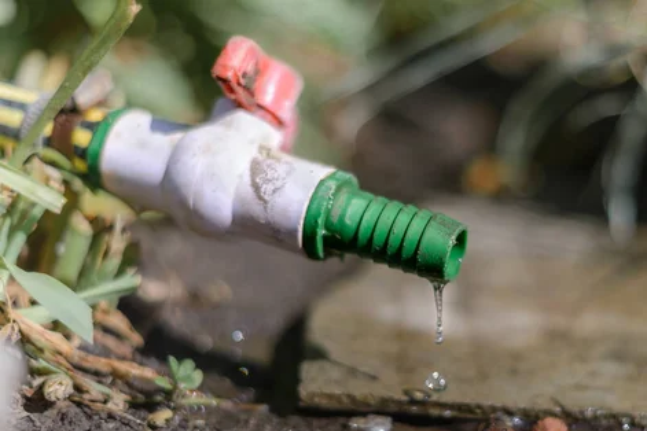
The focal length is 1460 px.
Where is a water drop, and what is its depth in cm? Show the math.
Pixel: (438, 312)
Edges: (438, 283), (440, 343)
Span in pixels = sqrt((440 - 438)^2 + (343 - 283)^2) = 60 px
Physical span: about 1.8 cm
Distance = focal length * physical span / span in pixels = 1460 * 1.8 / 60 = 43.8 cm
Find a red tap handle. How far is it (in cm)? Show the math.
Pixel: (260, 84)
Edges: (224, 47), (297, 129)
Span in pixels = sqrt((297 - 224)^2 + (129 - 47)^2) = 110 px
Physical span: about 3.2 cm
Distance = focal length * physical span / span in pixels = 1460 * 3.2 / 110 = 42.5 cm
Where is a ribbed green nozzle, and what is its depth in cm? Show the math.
Pixel: (382, 231)
Edges: (307, 209), (463, 255)
Span in pixels = sqrt((463 - 307)^2 + (255 - 209)^2) = 163 px
Physical span: about 4.6 cm
Distance = focal length * physical span / span in pixels = 1460 * 4.6 / 163 = 41.2 cm
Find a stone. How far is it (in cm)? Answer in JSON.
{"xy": [547, 328], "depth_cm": 52.4}
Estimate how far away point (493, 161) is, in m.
0.68
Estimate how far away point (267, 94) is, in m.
0.43
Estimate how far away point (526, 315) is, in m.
0.54
